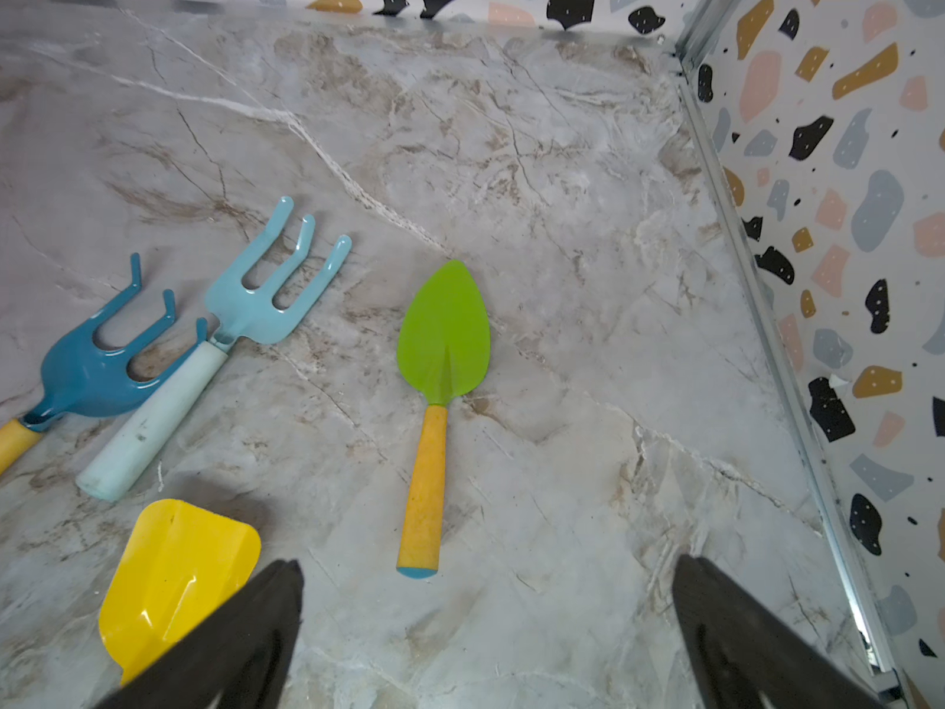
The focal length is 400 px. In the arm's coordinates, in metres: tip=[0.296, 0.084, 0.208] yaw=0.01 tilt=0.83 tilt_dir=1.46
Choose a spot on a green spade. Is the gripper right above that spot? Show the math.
Green spade: at (443, 331)
Spot straight below the gripper: (455, 533)
Error right in the picture ≈ -0.016 m
Error up in the picture ≈ 0.137 m
Picture right, in the arm's axes = (cos(yaw), sin(yaw)) = (cos(0.01), sin(0.01)) = (1.000, 0.010)
Picture up, in the arm's axes = (-sin(yaw), cos(yaw)) = (-0.010, 1.000)
Move = error right × picture right + error up × picture up = -0.016 × (1.000, 0.010) + 0.137 × (-0.010, 1.000) = (-0.017, 0.137) m
Goal = tip + move = (0.296, 0.084) + (-0.017, 0.137) = (0.279, 0.221) m
Length of the move = √((-0.017)² + 0.137²) = 0.138 m
Lined up (within 0.02 m)? 0.138 ≥ 0.02, so no
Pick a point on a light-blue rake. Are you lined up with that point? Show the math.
Light-blue rake: at (258, 299)
Spot straight below the gripper: (455, 533)
Error right in the picture ≈ -0.154 m
Error up in the picture ≈ 0.150 m
Picture right, in the arm's axes = (cos(yaw), sin(yaw)) = (cos(0.01), sin(0.01)) = (1.000, 0.010)
Picture up, in the arm's axes = (-sin(yaw), cos(yaw)) = (-0.010, 1.000)
Move = error right × picture right + error up × picture up = -0.154 × (1.000, 0.010) + 0.150 × (-0.010, 1.000) = (-0.155, 0.148) m
Goal = tip + move = (0.296, 0.084) + (-0.155, 0.148) = (0.141, 0.232) m
Length of the move = √((-0.155)² + 0.148²) = 0.214 m
Lined up (within 0.02 m)? 0.214 ≥ 0.02, so no
